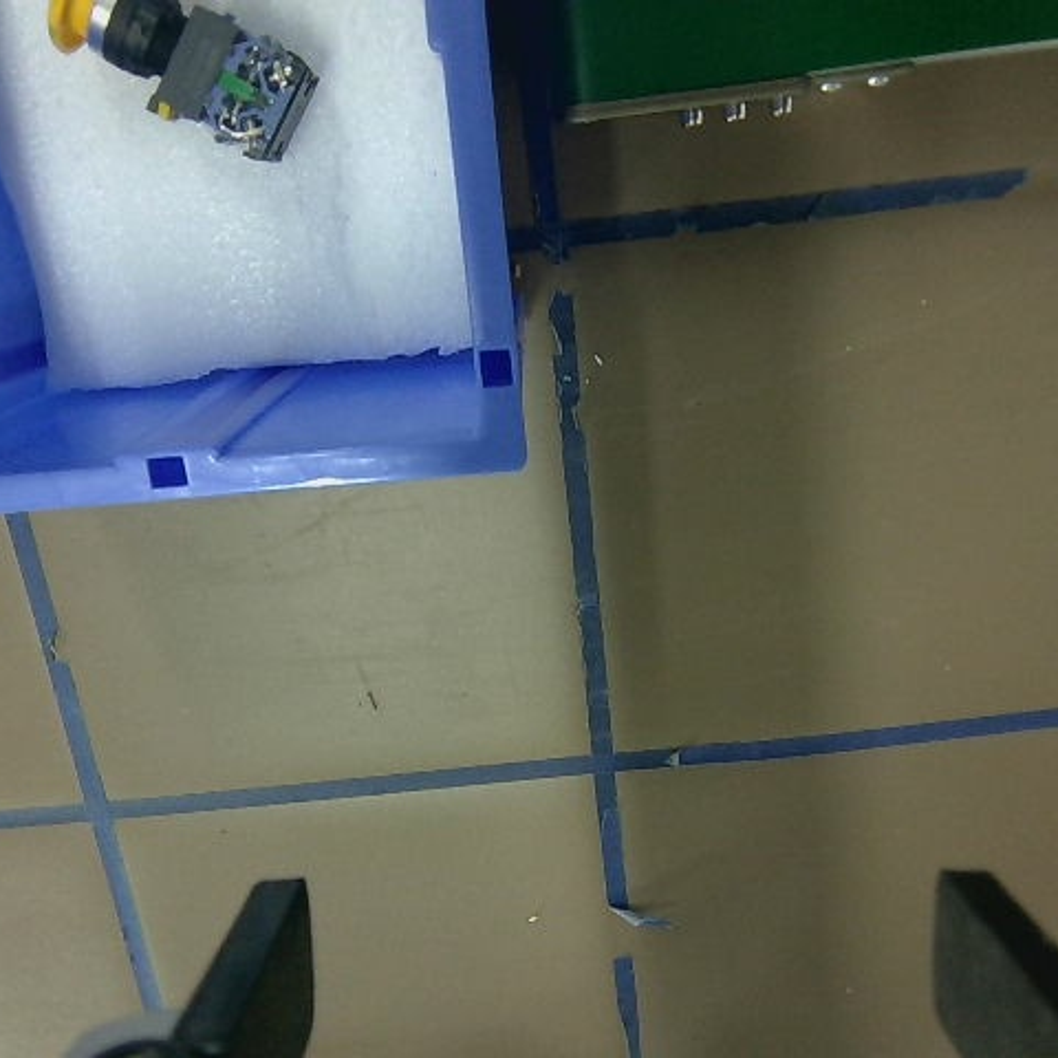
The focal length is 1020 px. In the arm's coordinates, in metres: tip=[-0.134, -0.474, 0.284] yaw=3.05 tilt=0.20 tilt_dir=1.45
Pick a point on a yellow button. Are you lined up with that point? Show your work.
Yellow button: at (188, 58)
Spot straight below the gripper: (567, 466)
Offset right in the image ~ -0.125 m
Offset up in the image ~ 0.151 m
Image right, in the arm's axes = (cos(yaw), sin(yaw)) = (cos(3.05), sin(3.05)) = (-0.996, 0.091)
Image up, in the arm's axes = (-sin(yaw), cos(yaw)) = (-0.091, -0.996)
Move = offset right * image right + offset up * image up = -0.125 * (-0.996, 0.091) + 0.151 * (-0.091, -0.996) = (0.111, -0.162) m
Target = tip + move = (-0.134, -0.474) + (0.111, -0.162) = (-0.023, -0.636) m
Length of the move = sqrt(0.111**2 + (-0.162)**2) = 0.196 m
Lined up (within 0.02 m)? 0.196 >= 0.02, so no
